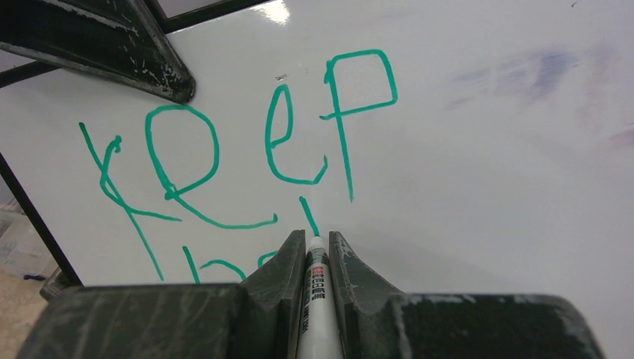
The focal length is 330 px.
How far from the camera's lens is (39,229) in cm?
16.9

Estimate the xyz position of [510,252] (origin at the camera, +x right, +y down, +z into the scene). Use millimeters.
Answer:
(108, 39, 186)

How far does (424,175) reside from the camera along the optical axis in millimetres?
169

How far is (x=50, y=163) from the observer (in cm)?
15.8

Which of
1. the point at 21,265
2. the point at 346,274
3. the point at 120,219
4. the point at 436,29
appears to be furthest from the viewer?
the point at 21,265

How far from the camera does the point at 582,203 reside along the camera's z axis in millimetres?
178

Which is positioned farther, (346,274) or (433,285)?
(433,285)

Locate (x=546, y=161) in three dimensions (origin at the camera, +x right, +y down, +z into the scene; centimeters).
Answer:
(11.8, -1.2, 17.0)

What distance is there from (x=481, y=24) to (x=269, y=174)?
12.3cm

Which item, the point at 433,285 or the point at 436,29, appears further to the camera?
the point at 433,285

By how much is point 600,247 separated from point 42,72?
30.5cm

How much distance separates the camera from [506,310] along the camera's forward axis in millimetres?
32

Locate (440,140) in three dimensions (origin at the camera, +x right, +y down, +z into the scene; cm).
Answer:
(6.0, -2.2, 16.4)

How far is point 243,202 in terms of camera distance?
170mm

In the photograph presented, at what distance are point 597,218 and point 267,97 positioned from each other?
7.60 inches

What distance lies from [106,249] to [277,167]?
0.104m

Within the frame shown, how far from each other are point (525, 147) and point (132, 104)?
7.75 inches

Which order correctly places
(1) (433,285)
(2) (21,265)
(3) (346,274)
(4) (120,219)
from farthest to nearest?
(2) (21,265)
(1) (433,285)
(4) (120,219)
(3) (346,274)

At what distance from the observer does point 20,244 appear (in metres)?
0.409

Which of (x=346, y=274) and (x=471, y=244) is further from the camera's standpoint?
(x=471, y=244)

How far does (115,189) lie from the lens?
0.164m

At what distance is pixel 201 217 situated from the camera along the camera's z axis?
0.171 m

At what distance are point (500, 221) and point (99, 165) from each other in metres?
0.213
